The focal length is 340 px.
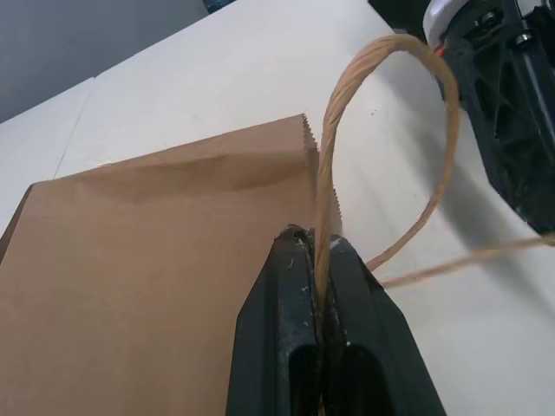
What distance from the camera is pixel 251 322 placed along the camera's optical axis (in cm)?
6.2

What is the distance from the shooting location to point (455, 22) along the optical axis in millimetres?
142

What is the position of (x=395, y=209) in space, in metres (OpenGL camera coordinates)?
(0.070, 0.000, -0.201)

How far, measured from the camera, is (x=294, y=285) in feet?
0.216

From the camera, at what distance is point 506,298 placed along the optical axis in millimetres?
152

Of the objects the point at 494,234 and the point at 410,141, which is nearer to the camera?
the point at 494,234

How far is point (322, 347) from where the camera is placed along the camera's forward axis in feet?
0.197

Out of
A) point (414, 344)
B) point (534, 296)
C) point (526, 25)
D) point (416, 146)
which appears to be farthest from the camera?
point (416, 146)

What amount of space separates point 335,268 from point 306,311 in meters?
0.012

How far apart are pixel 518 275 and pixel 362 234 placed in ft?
0.252

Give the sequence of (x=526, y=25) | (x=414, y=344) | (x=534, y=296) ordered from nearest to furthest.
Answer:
(x=414, y=344)
(x=526, y=25)
(x=534, y=296)

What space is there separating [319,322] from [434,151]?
18.7 centimetres

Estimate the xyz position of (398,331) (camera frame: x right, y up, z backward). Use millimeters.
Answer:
(22, -22, -61)

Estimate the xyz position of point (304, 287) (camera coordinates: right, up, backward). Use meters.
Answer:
(0.005, -0.015, -0.066)

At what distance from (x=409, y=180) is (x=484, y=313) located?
3.44 inches

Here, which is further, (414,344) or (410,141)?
(410,141)

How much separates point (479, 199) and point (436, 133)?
6.0 cm

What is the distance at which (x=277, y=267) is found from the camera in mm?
71

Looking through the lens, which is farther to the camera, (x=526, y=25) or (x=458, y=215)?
(x=458, y=215)

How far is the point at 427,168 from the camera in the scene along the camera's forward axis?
210 millimetres

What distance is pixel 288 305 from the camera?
0.062m

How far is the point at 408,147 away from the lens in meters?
0.225
